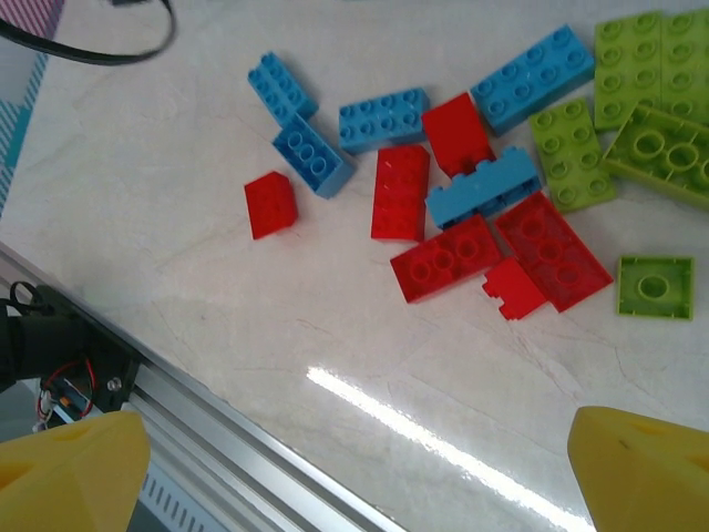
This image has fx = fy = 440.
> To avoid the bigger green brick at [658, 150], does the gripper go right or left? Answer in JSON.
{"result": "left"}
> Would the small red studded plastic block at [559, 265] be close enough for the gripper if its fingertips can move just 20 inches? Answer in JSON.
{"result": true}
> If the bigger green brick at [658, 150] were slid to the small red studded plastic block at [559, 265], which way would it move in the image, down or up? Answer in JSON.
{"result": "down"}
